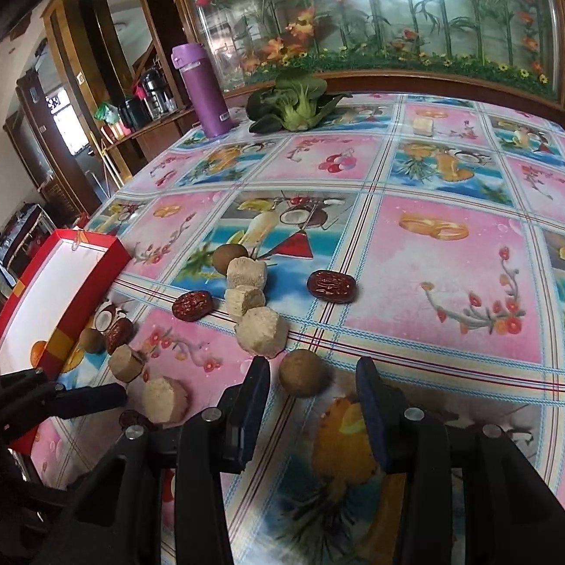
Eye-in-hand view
<question>If the picture were reflected across its vertical centre line, is the dark date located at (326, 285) then to the right or left of the purple bottle located at (215, 102)?</question>
<answer>left</answer>
<question>Scanning the image like a line of English text, which would you come to first, the purple bottle located at (215, 102) or the dark date?</question>
<answer>the purple bottle</answer>
<question>Rotating the picture 90 degrees counterclockwise, which would sit farther left, the purple bottle located at (215, 102) or the pale chunk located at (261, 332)?</question>
<answer>the purple bottle</answer>
